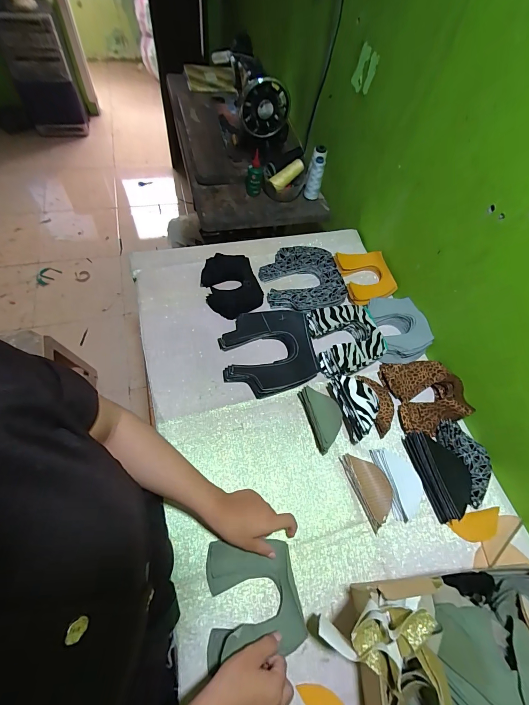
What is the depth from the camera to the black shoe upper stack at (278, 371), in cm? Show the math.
Edge pixels: (219, 346), (313, 346)
Real span across the view ≈ 19.5 cm
Span in pixels = 313 − 219 = 94 px
Focal length ≈ 310 px
Distance from the camera = focal length × real span ÷ span in pixels = 310 × 19.5 ÷ 94 = 64.3 cm
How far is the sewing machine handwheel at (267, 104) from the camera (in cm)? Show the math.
Edge pixels: (264, 76), (264, 139)
Real span across the view ≈ 17.1 cm
Span in pixels = 139 − 76 = 63 px
Distance from the camera = focal length × real span ÷ span in pixels = 310 × 17.1 ÷ 63 = 84.1 cm
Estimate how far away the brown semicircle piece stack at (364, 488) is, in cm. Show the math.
Edge pixels: (346, 454), (382, 526)
Real span across the view ≈ 14.1 cm
Span in pixels = √((382 − 346)² + (526 − 454)²) = 80 px
Distance from the camera = focal length × real span ÷ span in pixels = 310 × 14.1 ÷ 80 = 54.6 cm
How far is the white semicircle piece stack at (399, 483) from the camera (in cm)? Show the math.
Edge pixels: (383, 449), (410, 520)
Real span across the view ≈ 13.7 cm
Span in pixels = √((410 − 383)² + (520 − 449)²) = 76 px
Distance from the camera = focal length × real span ÷ span in pixels = 310 × 13.7 ÷ 76 = 55.9 cm
